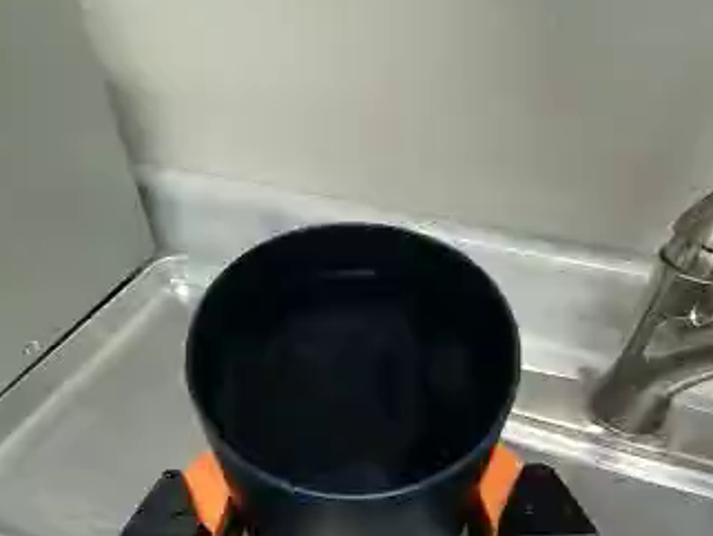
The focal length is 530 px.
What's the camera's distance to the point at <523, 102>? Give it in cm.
43.7

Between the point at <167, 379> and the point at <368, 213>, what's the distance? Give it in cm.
24.6

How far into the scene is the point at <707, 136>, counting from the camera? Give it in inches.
16.0

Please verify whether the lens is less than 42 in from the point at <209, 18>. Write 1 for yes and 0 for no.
1

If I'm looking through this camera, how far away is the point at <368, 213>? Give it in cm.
52.3

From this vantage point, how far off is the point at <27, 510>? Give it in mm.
361

